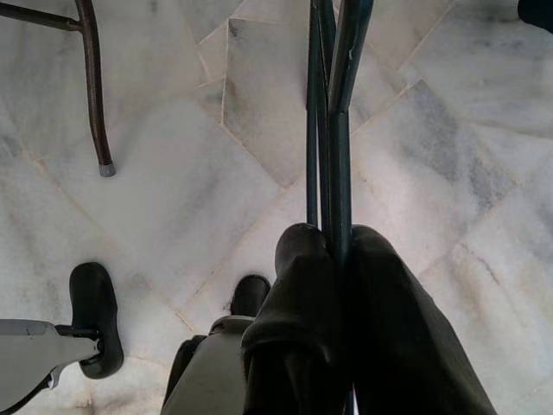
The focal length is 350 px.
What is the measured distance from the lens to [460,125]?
650 mm

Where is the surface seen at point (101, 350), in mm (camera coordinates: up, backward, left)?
(-235, -571, 286)

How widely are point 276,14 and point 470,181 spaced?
47.1 cm

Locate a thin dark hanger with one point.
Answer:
[333,130]

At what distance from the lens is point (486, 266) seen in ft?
2.070

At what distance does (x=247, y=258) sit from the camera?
0.619 metres

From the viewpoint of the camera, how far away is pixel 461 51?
2.174 ft

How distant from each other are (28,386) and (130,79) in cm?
49.6

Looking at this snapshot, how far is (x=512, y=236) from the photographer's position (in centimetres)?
63.6

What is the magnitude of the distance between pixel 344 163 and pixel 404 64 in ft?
2.195

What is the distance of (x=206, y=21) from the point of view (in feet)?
2.117

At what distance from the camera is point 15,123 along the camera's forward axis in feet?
2.056

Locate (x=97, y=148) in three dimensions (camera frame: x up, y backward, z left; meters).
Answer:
(0.095, -0.575, 0.296)

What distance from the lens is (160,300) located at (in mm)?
614

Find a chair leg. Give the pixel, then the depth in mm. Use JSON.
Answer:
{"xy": [94, 96], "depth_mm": 531}

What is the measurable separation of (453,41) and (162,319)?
2.424 ft
